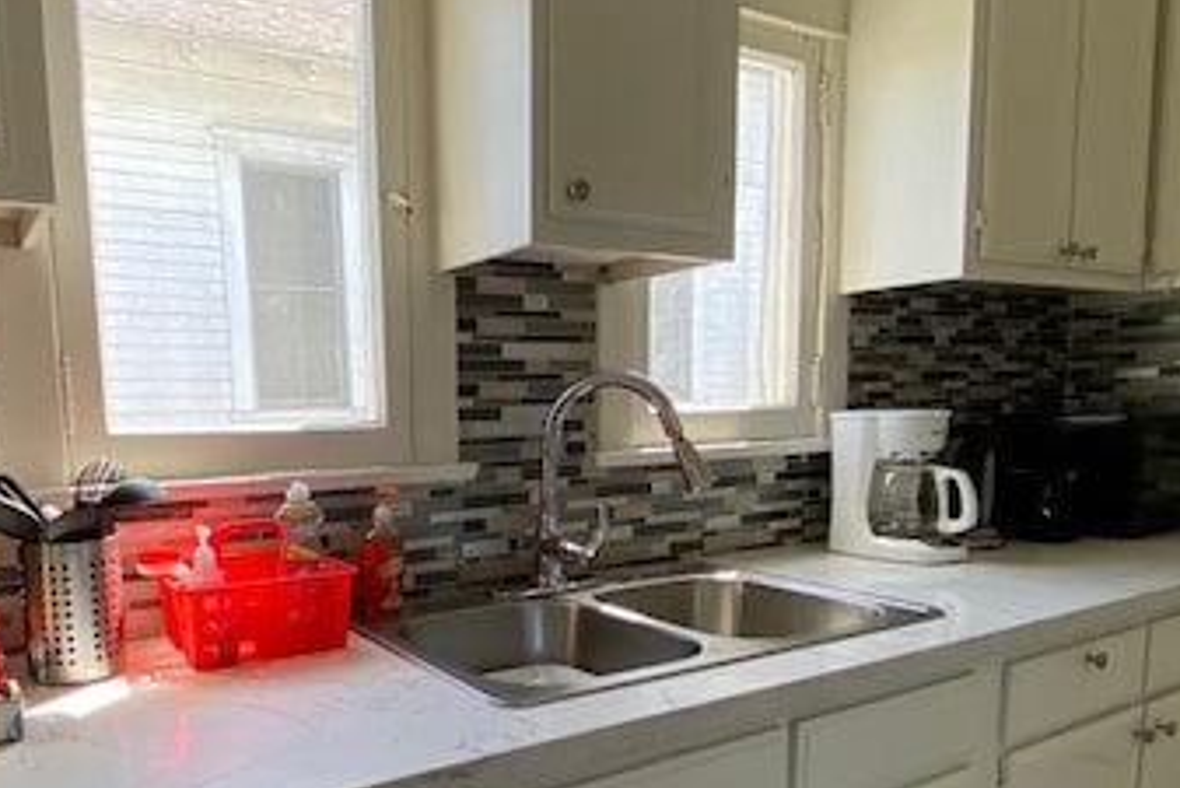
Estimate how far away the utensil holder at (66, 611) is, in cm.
114.5
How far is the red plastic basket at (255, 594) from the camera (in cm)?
124.7
